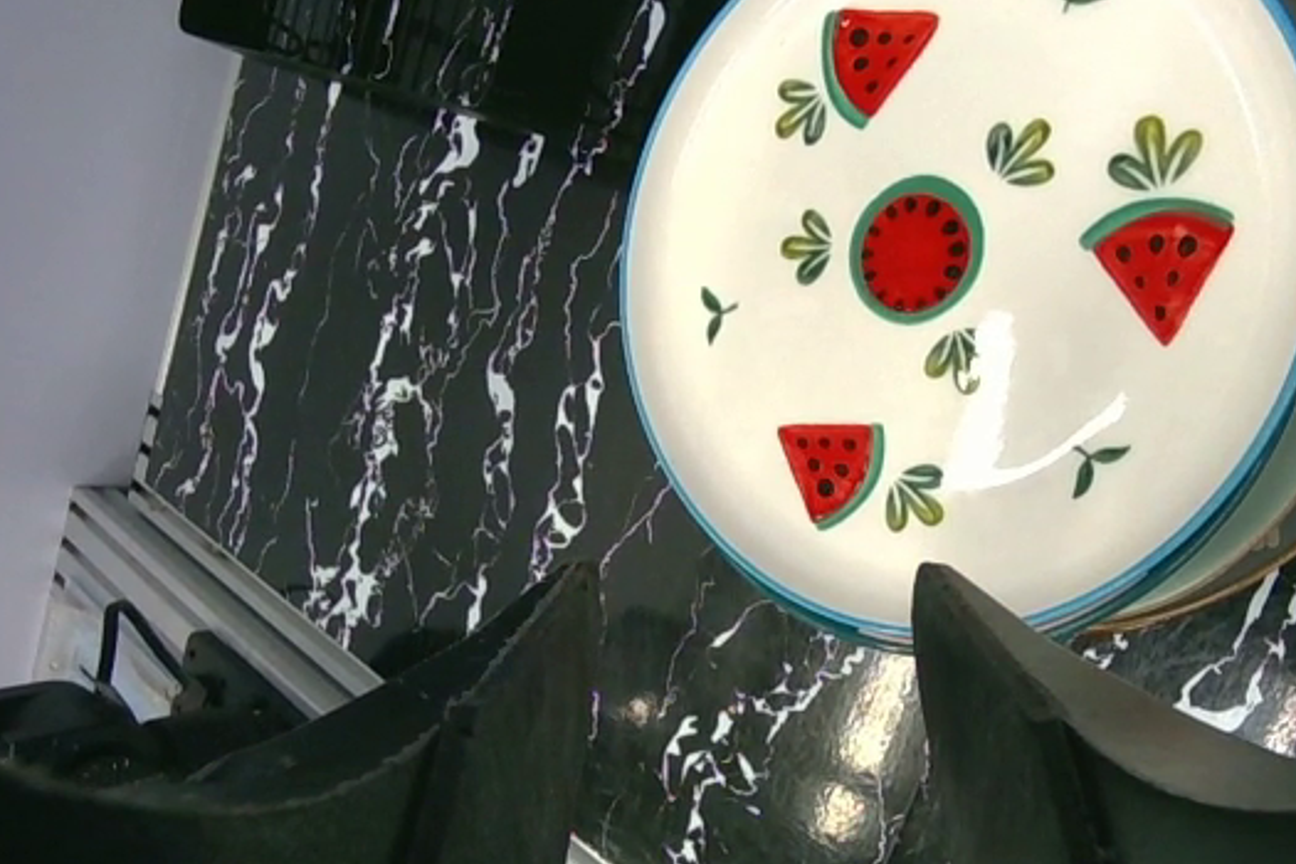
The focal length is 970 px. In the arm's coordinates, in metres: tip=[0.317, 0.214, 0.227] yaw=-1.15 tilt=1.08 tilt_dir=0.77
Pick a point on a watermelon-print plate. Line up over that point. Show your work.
Watermelon-print plate: pixel (983, 223)
Going straight down, the gripper lands at: (1015, 568)
Gap right in the picture ≈ -0.004 m
Gap up in the picture ≈ 0.093 m
Picture right, in the arm's axes = (cos(yaw), sin(yaw)) = (cos(-1.15), sin(-1.15)) = (0.408, -0.913)
Picture up, in the arm's axes = (-sin(yaw), cos(yaw)) = (0.913, 0.408)
Move = gap right * picture right + gap up * picture up = -0.004 * (0.408, -0.913) + 0.093 * (0.913, 0.408) = (0.083, 0.042) m
Target = tip + move = (0.317, 0.214) + (0.083, 0.042) = (0.400, 0.256) m
Distance to move = sqrt(0.083^2 + 0.042^2) = 0.093 m
Lined up to begin with (within 0.02 m)? 0.093 >= 0.02, so no
